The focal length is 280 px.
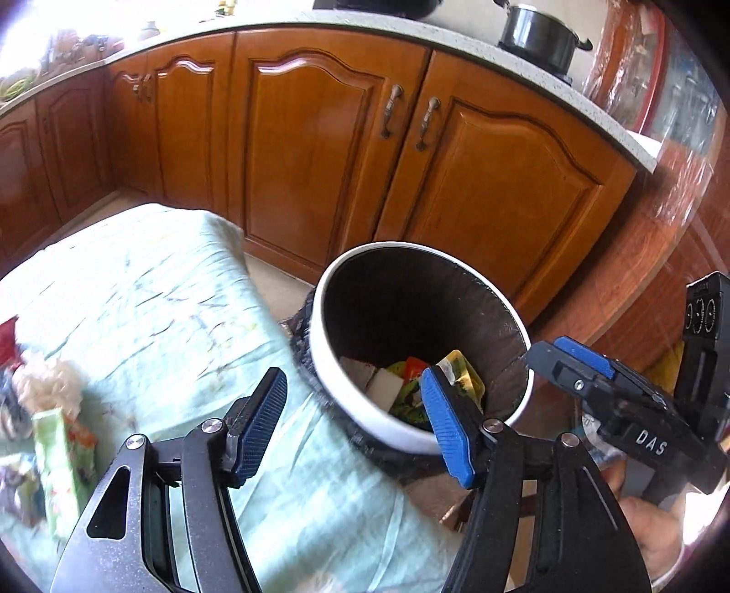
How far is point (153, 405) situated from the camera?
150 mm

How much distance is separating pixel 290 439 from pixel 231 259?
18.1 centimetres

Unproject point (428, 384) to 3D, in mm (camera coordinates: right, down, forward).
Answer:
(32, 35, 109)

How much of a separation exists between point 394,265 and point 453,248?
0.358 metres

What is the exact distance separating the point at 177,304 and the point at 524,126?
22.57 inches

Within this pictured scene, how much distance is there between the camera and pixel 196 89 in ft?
1.738

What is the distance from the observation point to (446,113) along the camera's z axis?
0.408m

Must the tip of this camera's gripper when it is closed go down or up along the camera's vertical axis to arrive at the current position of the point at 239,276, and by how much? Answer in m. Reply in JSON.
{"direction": "up", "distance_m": 0.056}

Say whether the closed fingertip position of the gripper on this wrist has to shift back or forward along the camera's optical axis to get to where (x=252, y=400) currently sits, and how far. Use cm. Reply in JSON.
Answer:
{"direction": "back", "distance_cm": 4.1}

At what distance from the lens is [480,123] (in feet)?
1.300

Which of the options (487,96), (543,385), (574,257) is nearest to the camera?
(487,96)

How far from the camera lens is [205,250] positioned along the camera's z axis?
0.820 ft

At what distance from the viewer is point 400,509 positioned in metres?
0.144

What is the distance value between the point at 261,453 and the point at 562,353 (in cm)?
15.4

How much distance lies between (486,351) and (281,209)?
0.619 metres

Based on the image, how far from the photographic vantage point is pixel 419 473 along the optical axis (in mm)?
164

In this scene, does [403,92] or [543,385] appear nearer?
[403,92]

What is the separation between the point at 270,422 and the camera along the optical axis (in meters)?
0.095

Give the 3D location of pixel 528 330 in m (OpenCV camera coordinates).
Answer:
(0.513, 0.089, 0.698)

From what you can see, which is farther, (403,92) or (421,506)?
(403,92)

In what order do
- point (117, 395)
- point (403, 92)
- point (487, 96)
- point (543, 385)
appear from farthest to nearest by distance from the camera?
point (543, 385) → point (403, 92) → point (487, 96) → point (117, 395)

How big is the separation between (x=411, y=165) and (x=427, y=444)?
1.656 ft

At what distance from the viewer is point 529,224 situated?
1.548ft

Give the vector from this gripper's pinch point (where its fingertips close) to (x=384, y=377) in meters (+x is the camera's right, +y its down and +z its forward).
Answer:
(0.036, 0.046, 0.156)

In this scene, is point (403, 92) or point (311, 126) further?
point (311, 126)

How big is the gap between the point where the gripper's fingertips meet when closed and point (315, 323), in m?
0.068

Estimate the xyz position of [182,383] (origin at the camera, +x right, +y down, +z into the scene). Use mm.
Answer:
(-119, 59, 167)
